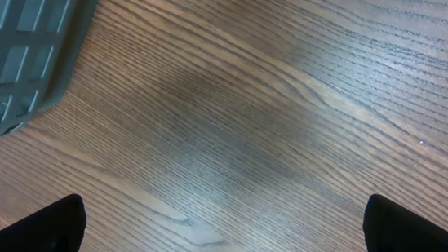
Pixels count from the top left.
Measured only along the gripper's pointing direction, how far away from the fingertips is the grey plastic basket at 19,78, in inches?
3.8in

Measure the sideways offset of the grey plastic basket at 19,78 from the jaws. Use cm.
left by 13.4cm

